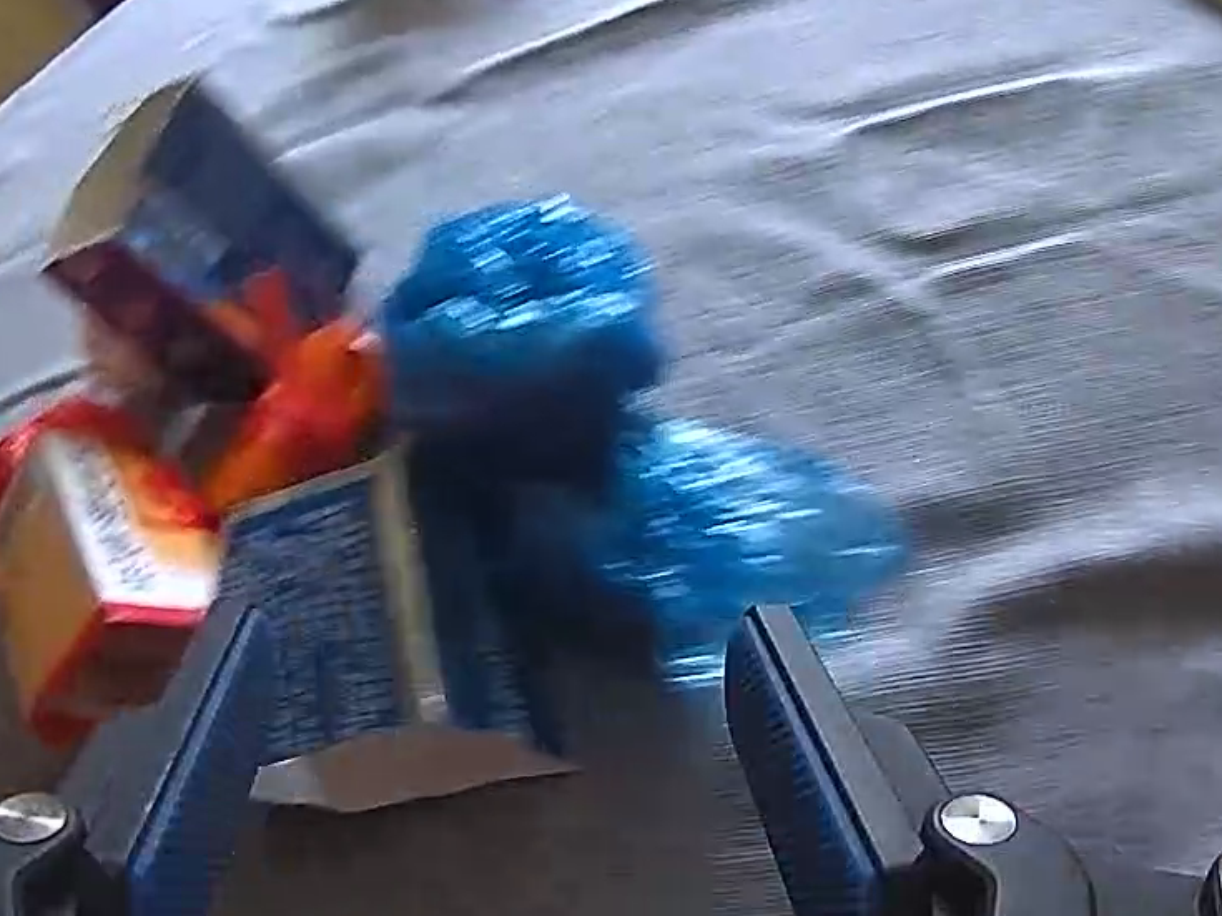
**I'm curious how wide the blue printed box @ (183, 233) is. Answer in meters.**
0.073 meters

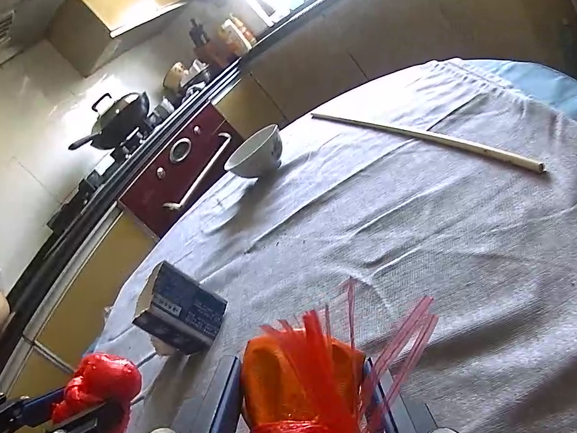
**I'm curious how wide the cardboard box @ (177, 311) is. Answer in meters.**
0.092 meters

